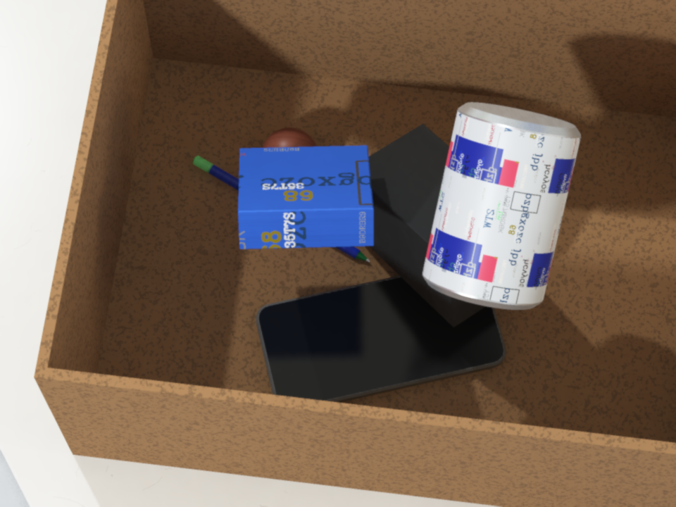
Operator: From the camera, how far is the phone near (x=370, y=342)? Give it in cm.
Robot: 113.6cm
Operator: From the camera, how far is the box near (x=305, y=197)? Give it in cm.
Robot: 103.9cm
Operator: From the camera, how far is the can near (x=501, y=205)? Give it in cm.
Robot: 98.0cm
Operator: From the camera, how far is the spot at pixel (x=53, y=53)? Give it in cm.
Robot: 122.4cm
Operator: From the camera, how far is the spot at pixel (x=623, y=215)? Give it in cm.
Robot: 118.2cm
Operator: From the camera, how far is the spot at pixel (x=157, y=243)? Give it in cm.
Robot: 116.9cm
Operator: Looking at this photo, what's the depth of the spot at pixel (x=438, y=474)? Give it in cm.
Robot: 105.2cm
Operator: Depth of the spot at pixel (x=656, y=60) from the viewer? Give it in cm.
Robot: 113.8cm
